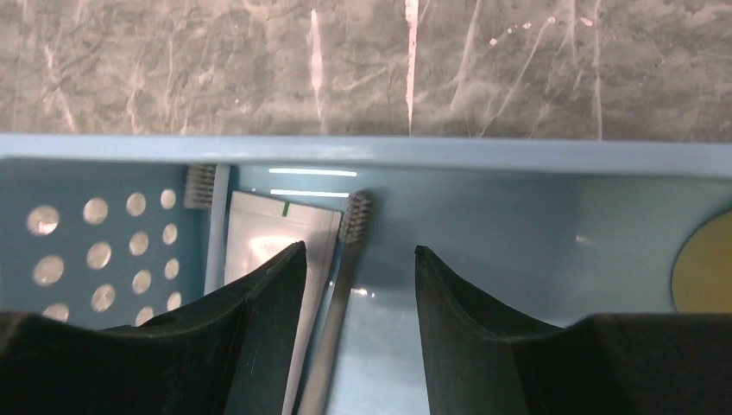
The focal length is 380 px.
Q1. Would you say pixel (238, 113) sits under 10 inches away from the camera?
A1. yes

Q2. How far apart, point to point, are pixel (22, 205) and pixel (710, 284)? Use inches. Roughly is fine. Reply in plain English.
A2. Pixel (710, 284) lies at a distance from pixel (22, 205) of about 9 inches.

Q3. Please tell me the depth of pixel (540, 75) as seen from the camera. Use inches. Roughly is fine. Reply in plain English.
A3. From the viewpoint of this photo, pixel (540, 75) is 6 inches away.

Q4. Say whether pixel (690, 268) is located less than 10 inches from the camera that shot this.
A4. yes

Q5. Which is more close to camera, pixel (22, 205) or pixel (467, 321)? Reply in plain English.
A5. Looking at pixel (22, 205) and pixel (467, 321), what sits nearer the lens is pixel (467, 321).

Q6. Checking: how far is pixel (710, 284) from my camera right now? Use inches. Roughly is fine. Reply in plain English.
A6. From the viewpoint of this photo, pixel (710, 284) is 5 inches away.

